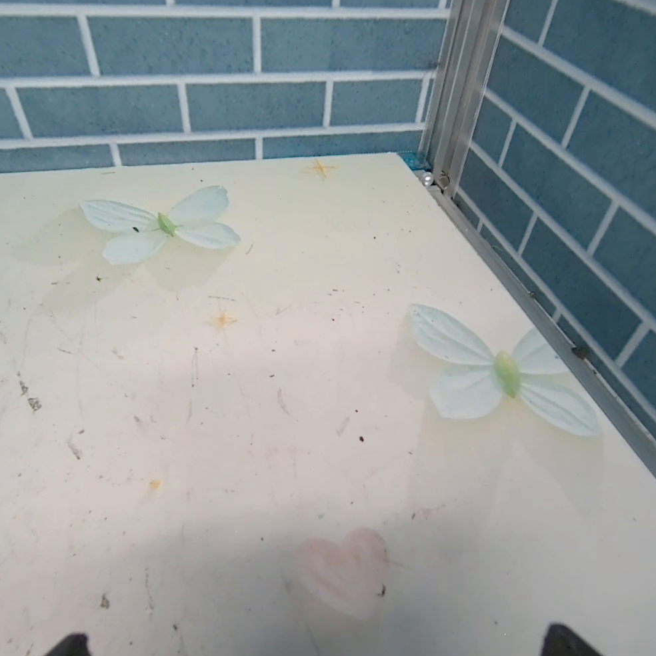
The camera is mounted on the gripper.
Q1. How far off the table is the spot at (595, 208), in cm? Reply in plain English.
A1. It's 3.5cm up.

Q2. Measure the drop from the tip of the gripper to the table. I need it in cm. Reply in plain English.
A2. The tips are 7.1cm up.

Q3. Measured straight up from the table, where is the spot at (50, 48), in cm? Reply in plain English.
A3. It's 7.3cm up.

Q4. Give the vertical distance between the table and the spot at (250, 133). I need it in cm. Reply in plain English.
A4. Its height is 1.6cm.

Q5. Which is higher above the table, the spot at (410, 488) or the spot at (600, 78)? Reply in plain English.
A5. The spot at (600, 78) is higher.

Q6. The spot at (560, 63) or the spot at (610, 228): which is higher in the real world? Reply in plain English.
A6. The spot at (560, 63) is higher.

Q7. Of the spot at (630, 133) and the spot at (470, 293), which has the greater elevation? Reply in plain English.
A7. The spot at (630, 133) is higher.

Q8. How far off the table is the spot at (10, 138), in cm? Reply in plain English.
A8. It's 1.7cm up.

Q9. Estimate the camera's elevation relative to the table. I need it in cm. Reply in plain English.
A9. It's 17.5cm up.

